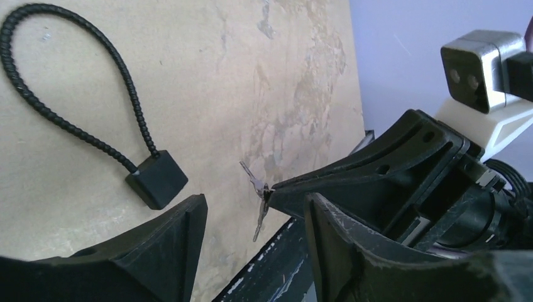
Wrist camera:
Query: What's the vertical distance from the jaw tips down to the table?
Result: 0.101 meters
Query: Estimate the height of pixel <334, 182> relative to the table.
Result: 0.123 meters
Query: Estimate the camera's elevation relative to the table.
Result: 0.194 meters
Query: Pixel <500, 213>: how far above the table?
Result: 0.216 meters
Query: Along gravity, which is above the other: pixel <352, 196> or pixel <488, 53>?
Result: pixel <488, 53>
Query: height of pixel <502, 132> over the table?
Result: 0.214 meters
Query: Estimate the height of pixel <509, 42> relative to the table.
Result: 0.216 meters
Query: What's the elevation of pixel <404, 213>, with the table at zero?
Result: 0.164 meters
